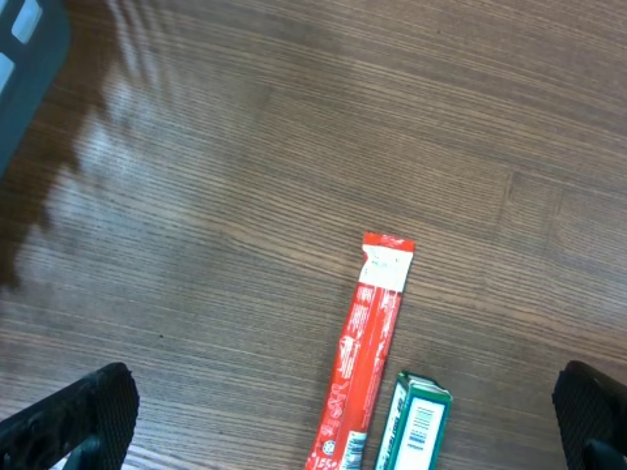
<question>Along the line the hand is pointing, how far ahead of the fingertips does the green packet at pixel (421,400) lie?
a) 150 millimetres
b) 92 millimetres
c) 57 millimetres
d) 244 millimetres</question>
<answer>b) 92 millimetres</answer>
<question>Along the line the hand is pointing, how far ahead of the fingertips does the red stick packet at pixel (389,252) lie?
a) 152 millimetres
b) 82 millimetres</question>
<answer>a) 152 millimetres</answer>
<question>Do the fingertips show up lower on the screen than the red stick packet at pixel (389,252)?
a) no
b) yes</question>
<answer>b) yes</answer>
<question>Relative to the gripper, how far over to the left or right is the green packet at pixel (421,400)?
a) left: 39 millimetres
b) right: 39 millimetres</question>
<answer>b) right: 39 millimetres</answer>
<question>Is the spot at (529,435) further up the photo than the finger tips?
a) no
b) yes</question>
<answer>a) no</answer>
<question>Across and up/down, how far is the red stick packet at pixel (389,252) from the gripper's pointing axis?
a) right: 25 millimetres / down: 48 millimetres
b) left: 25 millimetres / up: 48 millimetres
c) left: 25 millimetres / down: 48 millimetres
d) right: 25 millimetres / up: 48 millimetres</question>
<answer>a) right: 25 millimetres / down: 48 millimetres</answer>
